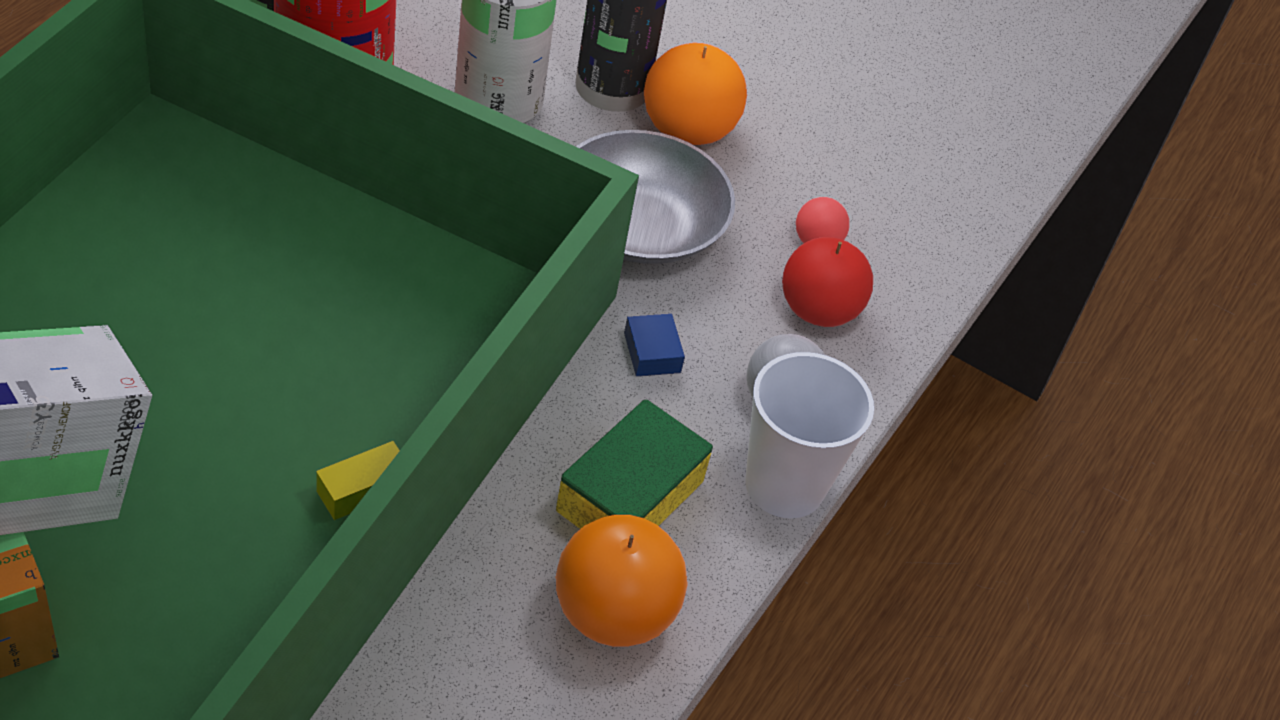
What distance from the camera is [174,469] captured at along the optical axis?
3.639 feet

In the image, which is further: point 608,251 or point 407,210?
point 407,210

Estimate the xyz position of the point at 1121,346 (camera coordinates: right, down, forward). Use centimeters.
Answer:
(63.4, -1.8, 233.4)

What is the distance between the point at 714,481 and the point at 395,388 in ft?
0.721

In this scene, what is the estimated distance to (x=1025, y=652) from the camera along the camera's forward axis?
1999mm

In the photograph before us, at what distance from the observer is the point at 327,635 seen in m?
0.975

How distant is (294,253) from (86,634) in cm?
32.7

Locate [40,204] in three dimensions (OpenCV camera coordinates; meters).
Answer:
(-0.418, -0.109, 1.238)

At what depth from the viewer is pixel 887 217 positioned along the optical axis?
4.441ft

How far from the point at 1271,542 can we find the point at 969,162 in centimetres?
97.6

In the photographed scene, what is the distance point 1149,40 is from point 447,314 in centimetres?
70.5

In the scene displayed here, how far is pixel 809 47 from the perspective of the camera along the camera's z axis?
1474 mm

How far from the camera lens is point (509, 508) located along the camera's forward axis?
1.129m

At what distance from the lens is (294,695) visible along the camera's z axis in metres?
0.967

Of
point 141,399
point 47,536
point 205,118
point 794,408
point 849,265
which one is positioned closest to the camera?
point 141,399

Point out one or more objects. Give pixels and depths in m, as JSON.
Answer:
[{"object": "ball", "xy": [822, 220], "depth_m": 1.290}, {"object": "sponge", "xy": [635, 469], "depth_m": 1.114}]

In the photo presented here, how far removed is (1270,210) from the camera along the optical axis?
255.4cm

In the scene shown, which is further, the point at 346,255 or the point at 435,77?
the point at 435,77
